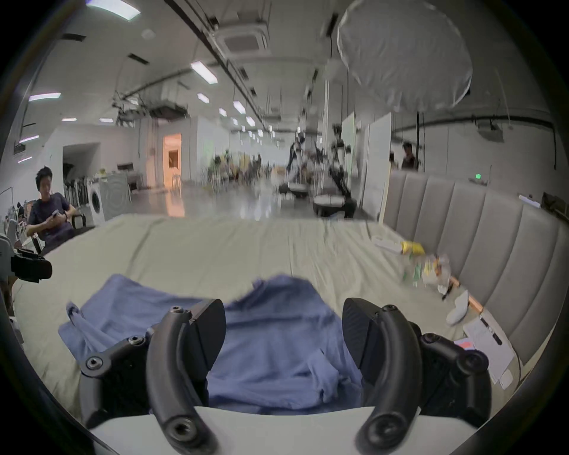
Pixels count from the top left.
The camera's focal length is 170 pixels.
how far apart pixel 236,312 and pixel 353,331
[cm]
Roughly 31.1 centimeters in a straight line.
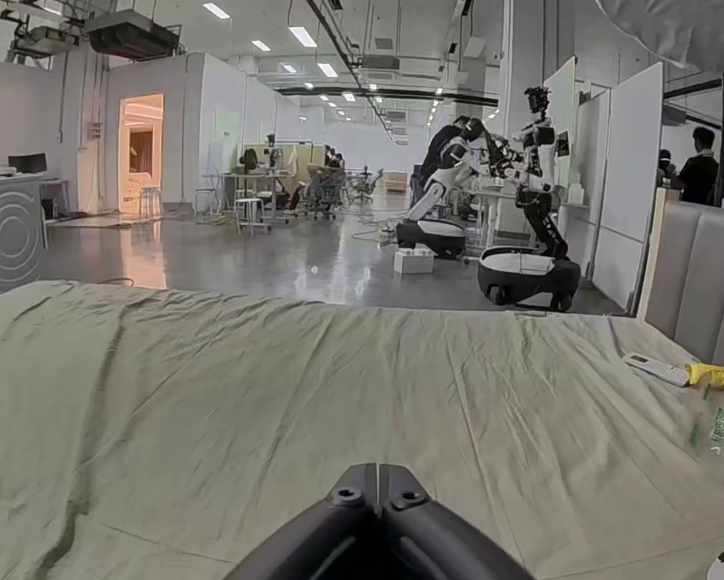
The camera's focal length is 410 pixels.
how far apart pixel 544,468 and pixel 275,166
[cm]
Roughly 690.9 centimeters in a straight line.
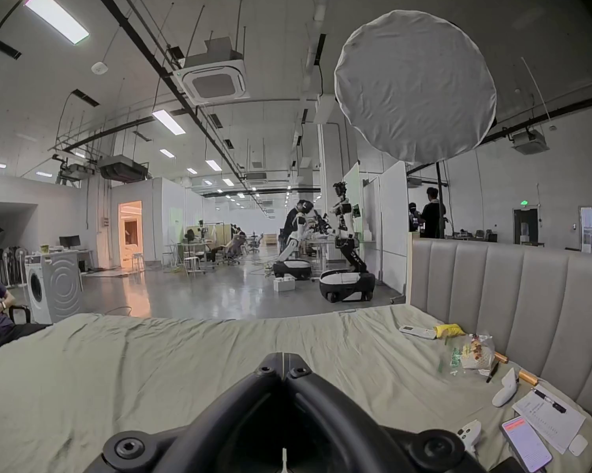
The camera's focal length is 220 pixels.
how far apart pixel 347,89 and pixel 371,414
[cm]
Roughly 134.9 centimeters in a straight line.
